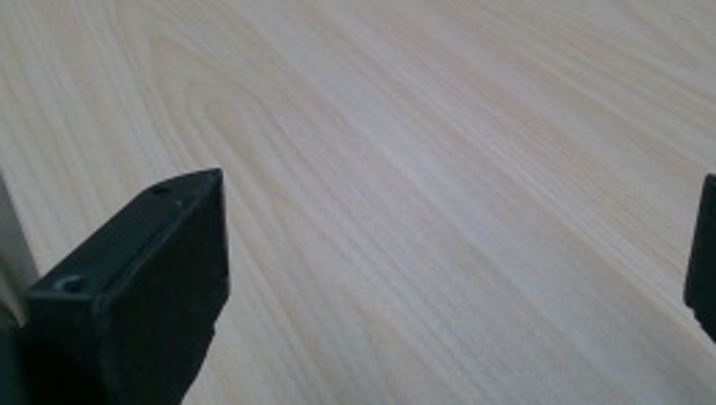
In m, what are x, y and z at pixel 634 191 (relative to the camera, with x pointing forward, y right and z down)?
(0.187, 0.089, -0.003)

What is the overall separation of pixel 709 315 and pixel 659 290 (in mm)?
78

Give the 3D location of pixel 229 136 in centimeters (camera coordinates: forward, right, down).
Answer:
(21.0, -4.4, -2.3)

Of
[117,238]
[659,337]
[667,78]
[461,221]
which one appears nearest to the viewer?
[117,238]

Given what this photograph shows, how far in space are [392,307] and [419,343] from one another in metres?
0.013

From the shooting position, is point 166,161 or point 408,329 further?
point 166,161

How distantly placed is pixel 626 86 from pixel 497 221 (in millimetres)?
88

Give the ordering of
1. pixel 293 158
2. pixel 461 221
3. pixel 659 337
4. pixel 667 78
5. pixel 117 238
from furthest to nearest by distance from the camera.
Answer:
pixel 667 78 > pixel 293 158 > pixel 461 221 > pixel 659 337 > pixel 117 238

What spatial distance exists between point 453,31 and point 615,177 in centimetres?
9.6

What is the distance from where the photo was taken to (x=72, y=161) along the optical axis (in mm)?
205

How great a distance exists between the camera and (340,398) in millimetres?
150

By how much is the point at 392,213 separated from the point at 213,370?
0.221 feet

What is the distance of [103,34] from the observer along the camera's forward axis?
0.253 m

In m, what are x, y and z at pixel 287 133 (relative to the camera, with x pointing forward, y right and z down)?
(0.210, -0.024, -0.024)

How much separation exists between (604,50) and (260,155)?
14.5 cm

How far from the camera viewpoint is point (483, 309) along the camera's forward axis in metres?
0.163

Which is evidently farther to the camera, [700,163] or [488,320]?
[700,163]

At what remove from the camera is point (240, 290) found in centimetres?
17.0

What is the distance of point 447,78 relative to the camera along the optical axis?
22.7 cm

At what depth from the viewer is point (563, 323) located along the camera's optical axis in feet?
0.522

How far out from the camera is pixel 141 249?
3.03 inches

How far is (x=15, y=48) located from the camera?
0.811 feet
